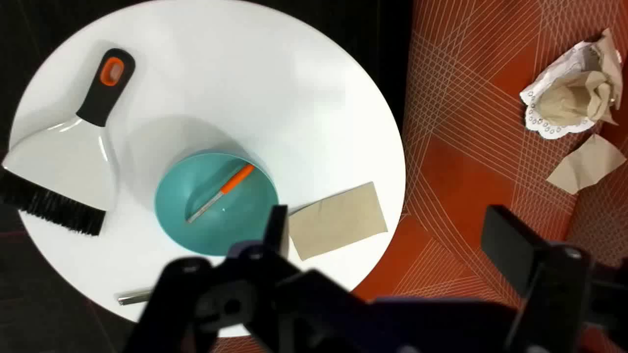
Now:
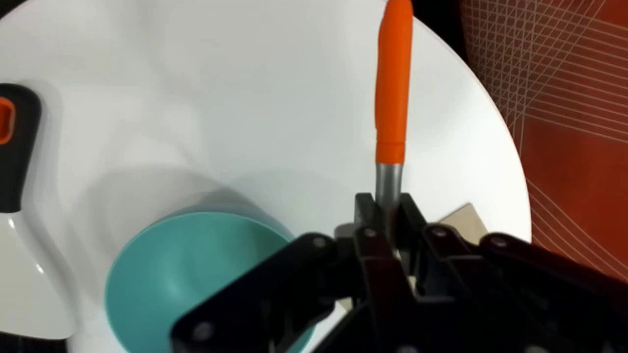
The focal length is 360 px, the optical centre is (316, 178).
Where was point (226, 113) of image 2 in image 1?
[245, 97]
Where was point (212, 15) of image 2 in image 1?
[253, 42]
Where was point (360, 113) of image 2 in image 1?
[322, 116]
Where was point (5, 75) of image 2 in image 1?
[118, 43]
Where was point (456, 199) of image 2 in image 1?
[365, 178]
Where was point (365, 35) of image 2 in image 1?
[336, 75]
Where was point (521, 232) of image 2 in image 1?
[396, 205]
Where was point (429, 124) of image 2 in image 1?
[359, 132]
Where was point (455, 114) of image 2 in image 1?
[375, 130]
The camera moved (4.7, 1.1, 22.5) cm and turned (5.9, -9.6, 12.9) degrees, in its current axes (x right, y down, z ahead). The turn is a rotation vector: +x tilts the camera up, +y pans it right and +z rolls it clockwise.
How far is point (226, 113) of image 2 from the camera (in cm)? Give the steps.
Same point in image 1: (245, 97)
Lens distortion: small
Without the rotation = (245, 97) rotated by (-5.9, 9.6, -12.9) degrees = (295, 147)
Shift in x = 295 − 226 = 69 px
Pixels from centre = 295 − 316 = -21 px
Depth = (focal length × move right − pixels from centre × move ahead) / shift = (360 × 4.7 − (-21) × 22.5) / 69 = (1692 − (-472.5)) / 69 = 2164.5 / 69 = 31.4 cm
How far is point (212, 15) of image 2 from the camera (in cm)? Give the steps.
Same point in image 1: (253, 42)
Lens distortion: small
Without the rotation = (253, 42) rotated by (-5.9, 9.6, -12.9) degrees = (291, 95)
Shift in y = 95 − 15 = 80 px
Pixels from centre = 95 − 178 = -83 px
Depth = (focal length × move down − pixels from centre × move ahead) / shift = (360 × 1.1 − (-83) × 22.5) / 80 = (396 − (-1867.5)) / 80 = 2263.5 / 80 = 28.3 cm
